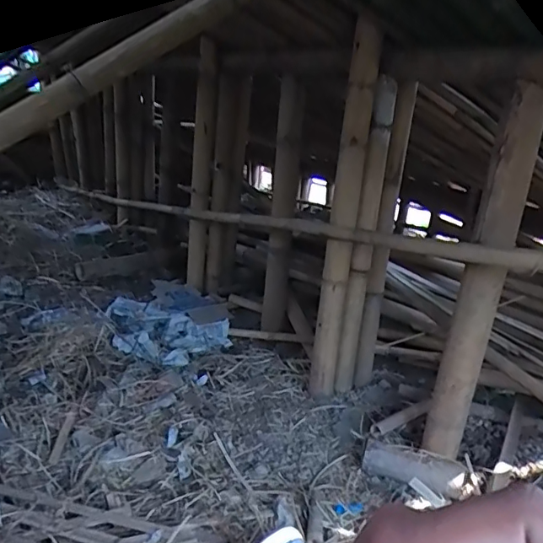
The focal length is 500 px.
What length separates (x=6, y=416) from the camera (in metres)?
1.320

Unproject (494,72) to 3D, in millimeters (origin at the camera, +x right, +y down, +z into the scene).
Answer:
(527, -472, 1186)

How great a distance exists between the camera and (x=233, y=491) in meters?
1.251

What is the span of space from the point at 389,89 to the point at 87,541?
1352 millimetres

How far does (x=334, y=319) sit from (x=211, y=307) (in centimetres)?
67.0

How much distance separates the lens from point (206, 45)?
1913mm

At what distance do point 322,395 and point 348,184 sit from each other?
0.711 m

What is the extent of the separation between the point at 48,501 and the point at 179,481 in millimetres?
321

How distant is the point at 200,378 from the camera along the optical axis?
1735mm

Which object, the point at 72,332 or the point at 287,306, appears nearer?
the point at 72,332

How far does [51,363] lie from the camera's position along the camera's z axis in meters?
1.543

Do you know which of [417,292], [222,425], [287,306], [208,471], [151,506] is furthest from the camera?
[287,306]

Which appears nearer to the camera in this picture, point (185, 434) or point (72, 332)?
point (185, 434)

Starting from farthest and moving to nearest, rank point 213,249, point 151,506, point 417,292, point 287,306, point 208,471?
point 213,249 > point 287,306 > point 417,292 > point 208,471 > point 151,506

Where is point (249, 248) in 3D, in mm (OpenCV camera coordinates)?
(-101, -105, 2279)

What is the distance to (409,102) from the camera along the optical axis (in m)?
1.479

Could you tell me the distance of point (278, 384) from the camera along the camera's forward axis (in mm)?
1755

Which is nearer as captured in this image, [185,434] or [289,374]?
[185,434]

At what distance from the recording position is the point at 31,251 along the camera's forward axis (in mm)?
2327

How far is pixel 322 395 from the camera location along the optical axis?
170.3 cm

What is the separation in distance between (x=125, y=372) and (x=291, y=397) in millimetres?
545

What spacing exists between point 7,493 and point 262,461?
0.641 m

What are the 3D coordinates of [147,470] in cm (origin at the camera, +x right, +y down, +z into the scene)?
(-31.4, 50.3, 126.6)
